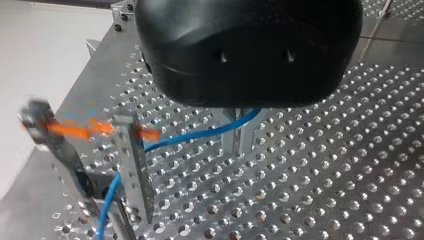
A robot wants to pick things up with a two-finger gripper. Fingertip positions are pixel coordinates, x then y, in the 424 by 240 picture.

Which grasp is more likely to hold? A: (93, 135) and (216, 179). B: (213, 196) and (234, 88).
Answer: A

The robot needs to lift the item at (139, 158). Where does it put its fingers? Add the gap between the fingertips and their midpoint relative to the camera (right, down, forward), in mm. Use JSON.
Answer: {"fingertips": [[107, 156], [171, 197]], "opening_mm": 31, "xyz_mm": [-28, 17, 111]}

